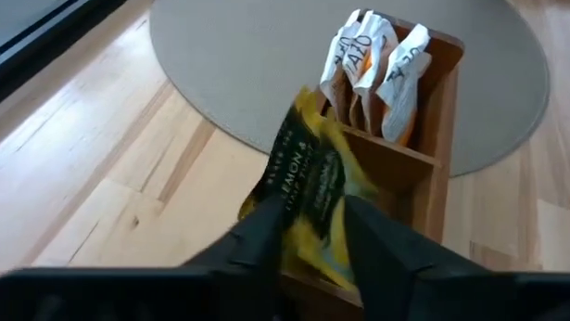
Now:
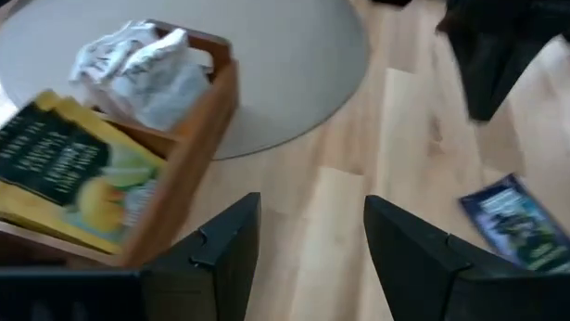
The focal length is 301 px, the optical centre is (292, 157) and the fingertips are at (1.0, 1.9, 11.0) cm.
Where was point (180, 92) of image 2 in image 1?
[405, 101]
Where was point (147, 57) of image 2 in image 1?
[407, 58]
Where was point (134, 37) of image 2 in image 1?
[382, 32]
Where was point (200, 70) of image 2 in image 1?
[416, 75]
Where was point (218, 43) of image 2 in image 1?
[455, 44]
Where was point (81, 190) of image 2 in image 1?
[332, 218]
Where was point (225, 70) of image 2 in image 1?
[449, 79]
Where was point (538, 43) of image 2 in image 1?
out of view
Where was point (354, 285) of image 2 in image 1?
out of view
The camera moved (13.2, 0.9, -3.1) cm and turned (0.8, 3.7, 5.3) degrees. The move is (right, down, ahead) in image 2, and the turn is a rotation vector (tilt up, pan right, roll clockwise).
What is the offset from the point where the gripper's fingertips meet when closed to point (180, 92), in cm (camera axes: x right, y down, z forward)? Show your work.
In image 1: (405, 101)
Lens distortion: small
Corrected for the turn = (405, 101) rotated by (-0.8, -3.7, -5.3) degrees = (378, 97)
Shift in x = 378 - 180 = 198 px
Pixels from centre = 378 - 292 = 86 px
Depth = (focal length · move right - pixels from centre · move ahead) / shift = (301 · 13.2 - 86 · (-3.1)) / 198 = (3973.2 - (-266.6)) / 198 = 4239.8 / 198 = 21.4 cm
Right of the camera = (x - centre x) · depth / focal length = (180 - 292) · 21.4 / 301 = -8.0 cm
Down from the camera = (y - centre y) · depth / focal length = (92 - 157) · 21.4 / 301 = -4.6 cm
Offset = (right, down, depth) - fingertips = (-8.0, -4.6, 21.4) - (1.0, 1.9, 11.0) = (-9.0, -6.5, 10.4) cm
Would the fingertips close on that exact spot? no
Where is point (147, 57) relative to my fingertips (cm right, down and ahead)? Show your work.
In image 1: (407, 58)
Lens distortion: small
Corrected for the turn = (407, 58) rotated by (-0.8, -3.7, -5.3) degrees = (376, 56)
Shift in x = 376 - 147 = 229 px
Pixels from centre = 376 - 292 = 84 px
Depth = (focal length · move right - pixels from centre · move ahead) / shift = (301 · 13.2 - 84 · (-3.1)) / 229 = (3973.2 - (-260.4)) / 229 = 4233.6 / 229 = 18.5 cm
Right of the camera = (x - centre x) · depth / focal length = (147 - 292) · 18.5 / 301 = -8.9 cm
Down from the camera = (y - centre y) · depth / focal length = (57 - 157) · 18.5 / 301 = -6.1 cm
Offset = (right, down, depth) - fingertips = (-8.9, -6.1, 18.5) - (1.0, 1.9, 11.0) = (-9.9, -8.0, 7.5) cm
Would the fingertips close on that exact spot? no
